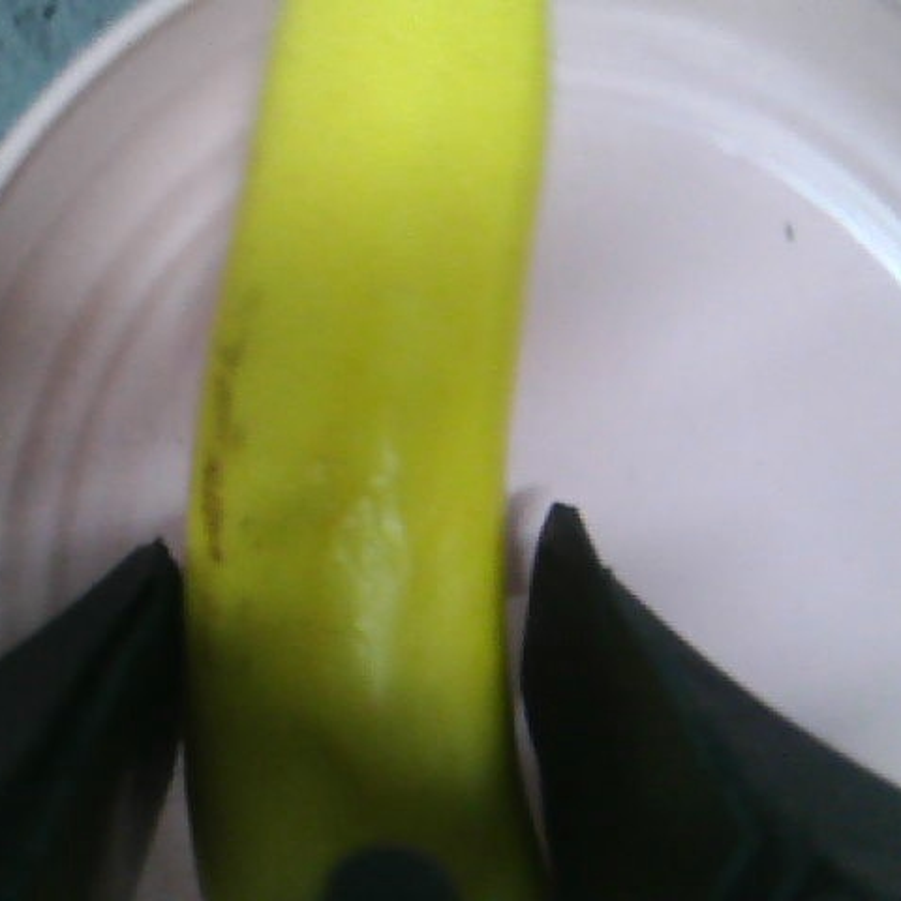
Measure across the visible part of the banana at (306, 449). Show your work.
Actual size ≈ 4.0 cm
Edge pixels: (196, 449), (506, 451)
Apparent size = √((506 − 196)² + (451 − 449)²) = 310 px
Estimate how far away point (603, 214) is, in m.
0.156
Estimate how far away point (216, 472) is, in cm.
11.3
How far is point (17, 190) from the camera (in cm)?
12.3
